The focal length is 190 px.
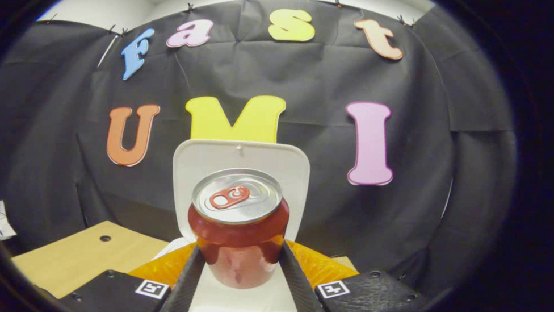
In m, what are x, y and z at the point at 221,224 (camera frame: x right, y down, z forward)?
(-0.027, 0.040, 0.084)

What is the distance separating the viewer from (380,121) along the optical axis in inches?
21.54

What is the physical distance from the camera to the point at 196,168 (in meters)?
0.22

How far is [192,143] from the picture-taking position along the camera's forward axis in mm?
212

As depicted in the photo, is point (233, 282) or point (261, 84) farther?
point (261, 84)

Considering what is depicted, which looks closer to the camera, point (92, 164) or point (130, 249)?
point (130, 249)

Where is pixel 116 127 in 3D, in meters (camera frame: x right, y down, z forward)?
(-0.708, -0.160, 0.568)

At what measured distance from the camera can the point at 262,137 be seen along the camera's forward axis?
0.59 m

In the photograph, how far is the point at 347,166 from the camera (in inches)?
22.29

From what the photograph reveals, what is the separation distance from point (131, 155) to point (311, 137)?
708mm

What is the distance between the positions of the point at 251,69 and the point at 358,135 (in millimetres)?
453

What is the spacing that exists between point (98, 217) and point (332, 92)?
1.28m

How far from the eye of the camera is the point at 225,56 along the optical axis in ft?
1.91

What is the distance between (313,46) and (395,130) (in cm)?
46.6

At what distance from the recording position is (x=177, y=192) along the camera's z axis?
0.749 feet

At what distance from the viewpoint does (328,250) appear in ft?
1.94

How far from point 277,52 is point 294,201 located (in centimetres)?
62.6

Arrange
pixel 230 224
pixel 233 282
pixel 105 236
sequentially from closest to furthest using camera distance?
1. pixel 230 224
2. pixel 233 282
3. pixel 105 236

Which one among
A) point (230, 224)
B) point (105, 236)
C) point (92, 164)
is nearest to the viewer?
point (230, 224)

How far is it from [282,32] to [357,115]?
0.48 m

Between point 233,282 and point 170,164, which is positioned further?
point 170,164

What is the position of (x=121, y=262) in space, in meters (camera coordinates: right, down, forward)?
(-0.508, 0.420, 0.332)

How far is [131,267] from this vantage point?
33.6 cm
